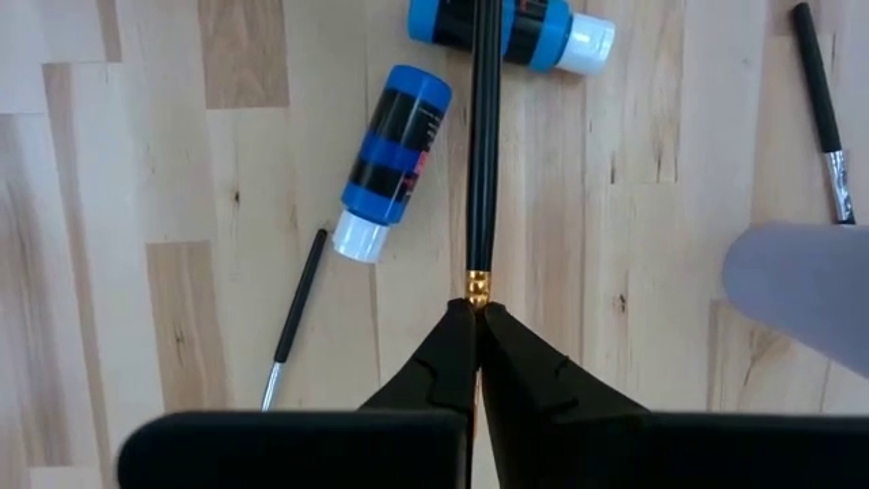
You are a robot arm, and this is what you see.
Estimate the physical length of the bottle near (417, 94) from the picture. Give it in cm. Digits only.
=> 9.9
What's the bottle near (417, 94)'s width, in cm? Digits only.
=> 3.1
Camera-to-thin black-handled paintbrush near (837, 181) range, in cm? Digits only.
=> 24.9
